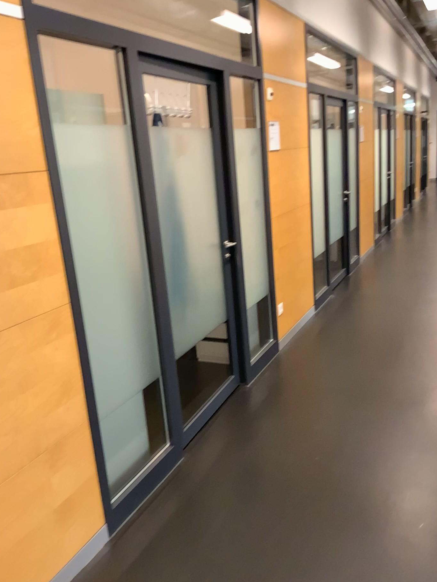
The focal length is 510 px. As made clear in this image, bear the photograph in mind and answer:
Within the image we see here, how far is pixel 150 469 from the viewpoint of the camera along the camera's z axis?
2.58 meters

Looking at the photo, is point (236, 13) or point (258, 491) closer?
point (258, 491)

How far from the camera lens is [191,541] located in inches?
85.2

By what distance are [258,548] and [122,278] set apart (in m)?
1.30

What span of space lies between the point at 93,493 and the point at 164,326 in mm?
834

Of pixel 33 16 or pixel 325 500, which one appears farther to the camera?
pixel 325 500

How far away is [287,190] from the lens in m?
4.28

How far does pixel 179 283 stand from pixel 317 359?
155cm

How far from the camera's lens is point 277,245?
4303 mm

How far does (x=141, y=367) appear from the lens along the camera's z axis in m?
2.55

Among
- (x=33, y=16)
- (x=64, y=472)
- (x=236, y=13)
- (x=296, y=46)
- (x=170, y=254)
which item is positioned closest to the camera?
(x=33, y=16)

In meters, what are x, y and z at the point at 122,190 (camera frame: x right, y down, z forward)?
(-0.45, -0.47, 2.34)

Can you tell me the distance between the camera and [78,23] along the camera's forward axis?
1.94 m

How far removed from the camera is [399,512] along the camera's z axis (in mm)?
2228

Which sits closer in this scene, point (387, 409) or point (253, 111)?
point (387, 409)

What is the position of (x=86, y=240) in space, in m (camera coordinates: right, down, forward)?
(-0.57, -0.22, 2.17)

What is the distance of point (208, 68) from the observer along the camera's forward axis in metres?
2.88

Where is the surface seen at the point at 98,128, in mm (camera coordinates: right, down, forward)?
(-520, -704, 2180)

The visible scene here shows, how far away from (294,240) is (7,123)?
9.79 ft

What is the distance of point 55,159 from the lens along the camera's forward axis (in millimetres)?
1933

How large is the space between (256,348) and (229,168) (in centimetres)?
135

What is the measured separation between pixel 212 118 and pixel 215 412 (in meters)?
1.82

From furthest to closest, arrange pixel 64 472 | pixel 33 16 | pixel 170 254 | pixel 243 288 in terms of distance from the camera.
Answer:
pixel 243 288, pixel 170 254, pixel 64 472, pixel 33 16
